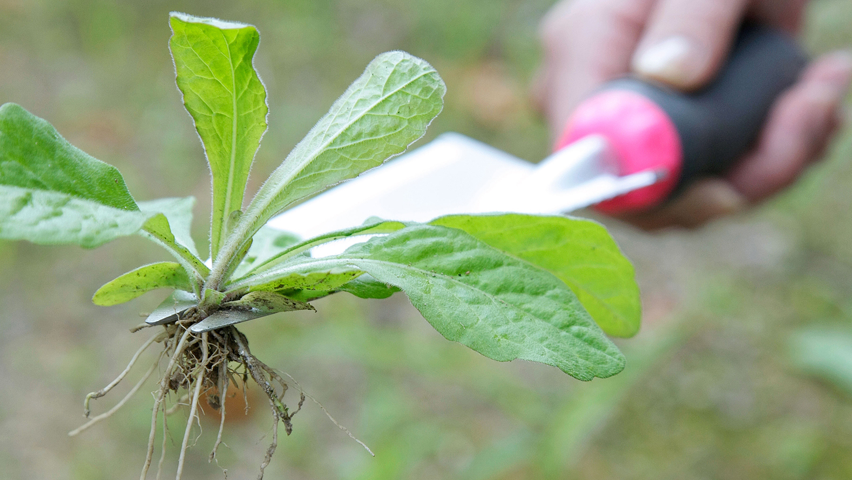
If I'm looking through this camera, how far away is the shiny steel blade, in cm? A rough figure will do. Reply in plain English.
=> The distance between the lens and the shiny steel blade is 35 cm.
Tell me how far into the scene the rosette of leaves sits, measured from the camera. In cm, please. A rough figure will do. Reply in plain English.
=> The range from the camera to the rosette of leaves is 25 cm.
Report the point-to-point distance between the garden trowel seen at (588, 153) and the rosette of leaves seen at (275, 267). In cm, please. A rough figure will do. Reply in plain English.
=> The estimated distance from the rosette of leaves seen at (275, 267) to the garden trowel seen at (588, 153) is 14 cm.
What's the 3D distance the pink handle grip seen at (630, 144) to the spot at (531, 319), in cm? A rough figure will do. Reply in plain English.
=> Measured point to point, the pink handle grip seen at (630, 144) and the spot at (531, 319) are 16 cm apart.
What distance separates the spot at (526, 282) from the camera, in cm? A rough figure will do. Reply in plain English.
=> As far as I can tell, the spot at (526, 282) is 24 cm from the camera.
